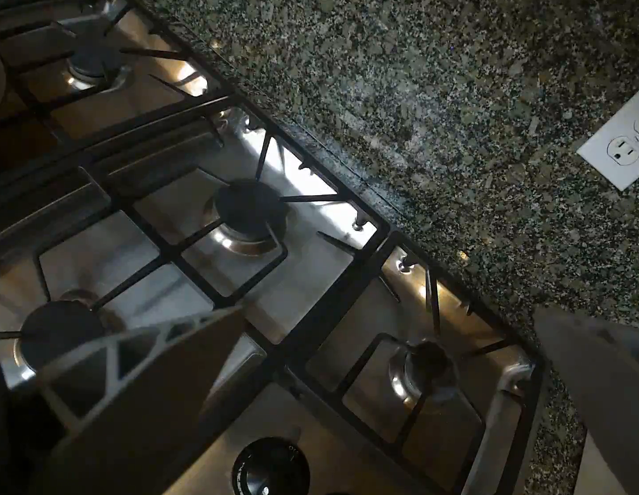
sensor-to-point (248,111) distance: 60.2 centimeters
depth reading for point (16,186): 41.4 centimeters
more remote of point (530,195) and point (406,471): Point (530,195)
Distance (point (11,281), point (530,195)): 55.3 centimeters
